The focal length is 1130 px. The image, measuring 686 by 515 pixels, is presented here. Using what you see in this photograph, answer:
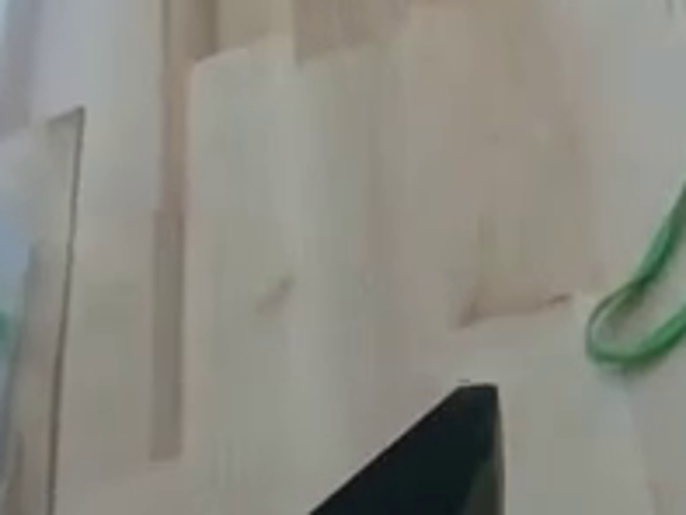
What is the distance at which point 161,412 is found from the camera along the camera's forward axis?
13.86 inches

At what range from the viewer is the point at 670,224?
0.300 metres

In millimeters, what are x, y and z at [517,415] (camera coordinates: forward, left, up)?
(296, -46, -42)

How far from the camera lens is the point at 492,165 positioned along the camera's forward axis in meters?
0.340

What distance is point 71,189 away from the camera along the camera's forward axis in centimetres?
42.1

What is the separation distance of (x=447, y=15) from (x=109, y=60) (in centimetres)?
14.0

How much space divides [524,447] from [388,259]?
7.8 centimetres

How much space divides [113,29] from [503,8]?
166 mm

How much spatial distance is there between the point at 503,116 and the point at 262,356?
0.103m

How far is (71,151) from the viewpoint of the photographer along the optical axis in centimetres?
43.2

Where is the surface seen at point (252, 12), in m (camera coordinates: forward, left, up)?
(0.426, 0.032, 0.091)

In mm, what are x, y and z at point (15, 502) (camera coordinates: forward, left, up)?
(361, 96, -74)

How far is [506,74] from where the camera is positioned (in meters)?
0.355

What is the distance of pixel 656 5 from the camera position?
34.2 cm

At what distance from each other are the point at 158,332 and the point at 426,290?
9.1 cm

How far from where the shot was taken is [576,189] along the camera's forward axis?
322 millimetres

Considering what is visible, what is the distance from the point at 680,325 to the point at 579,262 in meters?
0.037

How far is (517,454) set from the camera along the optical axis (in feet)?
0.954
